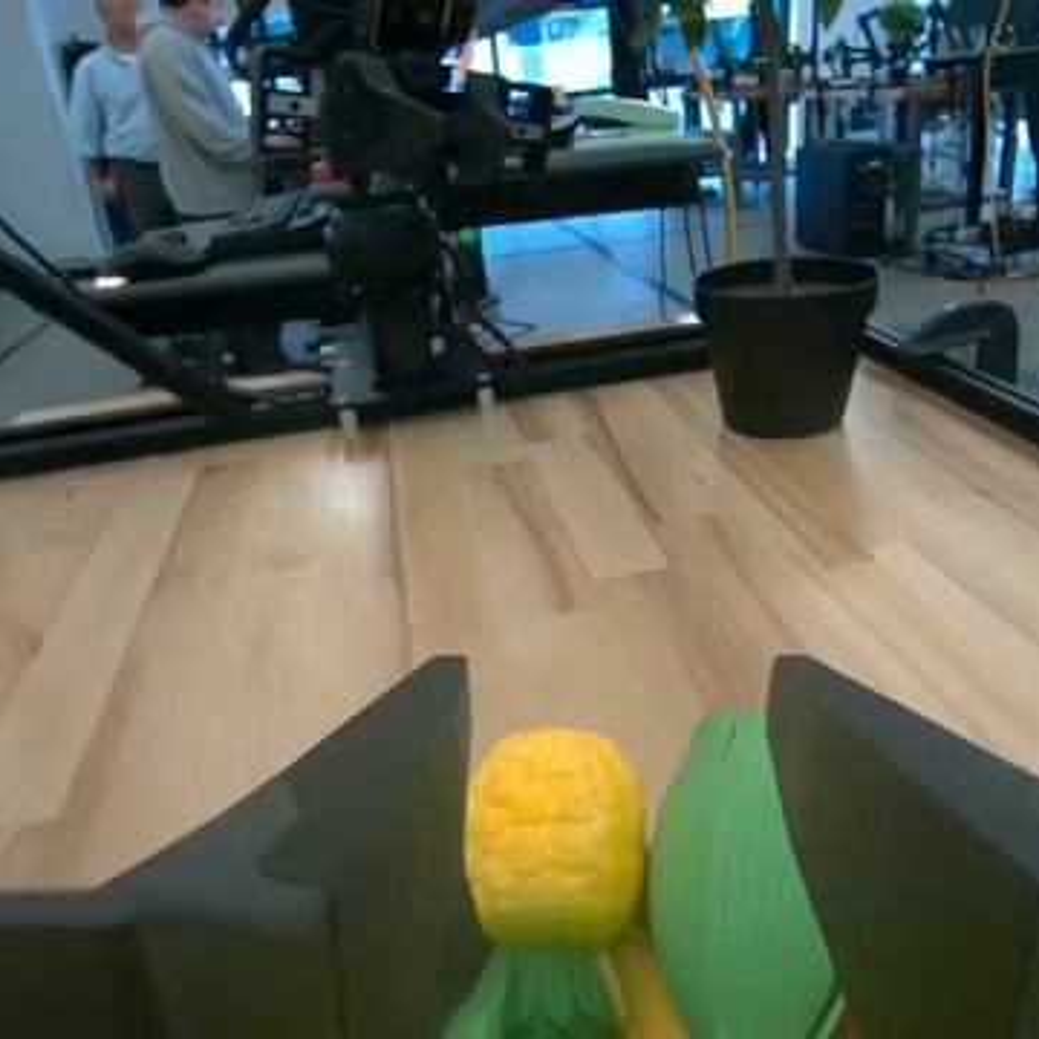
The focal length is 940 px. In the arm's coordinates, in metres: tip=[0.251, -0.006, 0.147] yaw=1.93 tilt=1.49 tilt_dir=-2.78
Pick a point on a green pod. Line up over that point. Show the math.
Green pod: at (740, 948)
Where the gripper would land: below the image
Gap right in the image ≈ 0.018 m
Gap up in the image ≈ 0.046 m
Image right, in the arm's axes = (cos(yaw), sin(yaw)) = (cos(1.93), sin(1.93)) = (-0.352, 0.936)
Image up, in the arm's axes = (-sin(yaw), cos(yaw)) = (-0.936, -0.352)
Move = gap right × image right + gap up × image up = 0.018 × (-0.352, 0.936) + 0.046 × (-0.936, -0.352) = (-0.049, 0.001) m
Goal = tip + move = (0.251, -0.006) + (-0.049, 0.001) = (0.202, -0.005) m
Length of the move = √((-0.049)² + 0.001²) = 0.049 m
Already lined up (within 0.02 m)? 0.049 ≥ 0.02, so no
